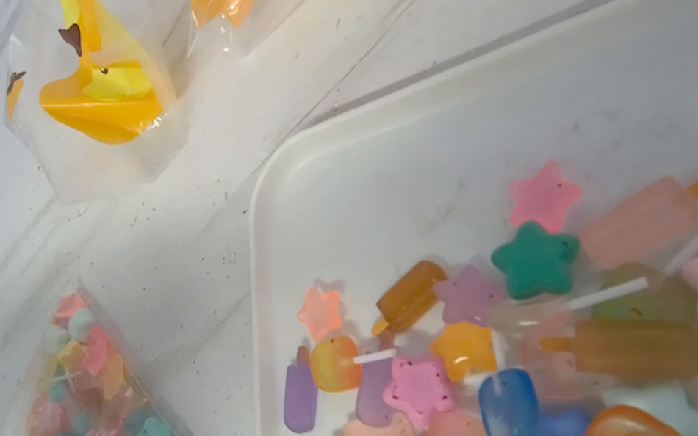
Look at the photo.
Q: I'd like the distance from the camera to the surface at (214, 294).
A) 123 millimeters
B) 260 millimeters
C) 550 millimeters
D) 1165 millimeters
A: B
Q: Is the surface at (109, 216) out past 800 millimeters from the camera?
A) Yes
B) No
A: B
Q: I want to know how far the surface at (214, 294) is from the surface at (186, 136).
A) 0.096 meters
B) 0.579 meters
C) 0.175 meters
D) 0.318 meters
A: A
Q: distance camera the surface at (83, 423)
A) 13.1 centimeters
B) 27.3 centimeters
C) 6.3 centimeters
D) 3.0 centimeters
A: B
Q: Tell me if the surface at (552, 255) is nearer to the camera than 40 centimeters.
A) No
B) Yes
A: B
